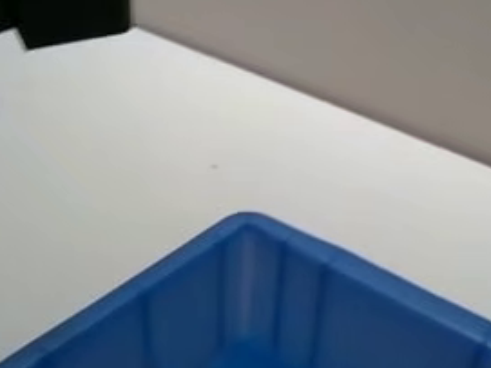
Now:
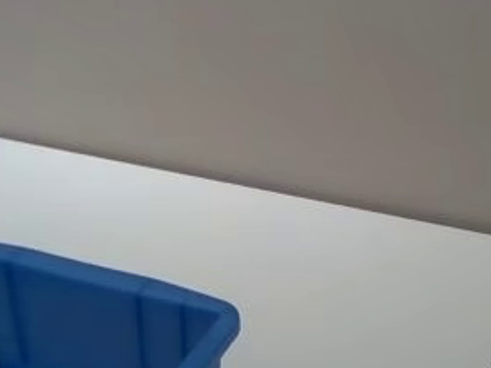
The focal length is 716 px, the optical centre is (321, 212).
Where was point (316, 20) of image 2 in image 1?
out of view
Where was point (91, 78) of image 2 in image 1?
[383, 35]
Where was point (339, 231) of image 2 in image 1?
out of view
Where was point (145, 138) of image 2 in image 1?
[429, 111]
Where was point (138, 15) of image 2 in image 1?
out of view
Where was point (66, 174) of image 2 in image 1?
[339, 137]
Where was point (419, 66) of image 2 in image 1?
out of view
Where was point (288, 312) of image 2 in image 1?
out of view
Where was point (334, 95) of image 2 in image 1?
out of view
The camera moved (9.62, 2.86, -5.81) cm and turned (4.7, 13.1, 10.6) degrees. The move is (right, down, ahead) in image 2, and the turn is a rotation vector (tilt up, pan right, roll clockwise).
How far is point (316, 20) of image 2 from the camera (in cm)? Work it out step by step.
Same point in image 1: out of view, so can't triangulate
Estimated depth ≈ 52.4 cm
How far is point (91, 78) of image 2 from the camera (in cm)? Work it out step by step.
Same point in image 1: (383, 35)
Lens distortion: small
Without the rotation = (383, 35) rotated by (-4.7, -13.1, -10.6) degrees = (191, 101)
Shift in x = 191 − 91 = 100 px
Pixels from centre = 191 − 321 = -130 px
Depth = (focal length × move right − pixels from centre × move ahead) / shift = (716 × 9.62 − (-130) × (-5.81)) / 100 = (6887.92 − 755.3) / 100 = 6132.62 / 100 = 61.3 cm
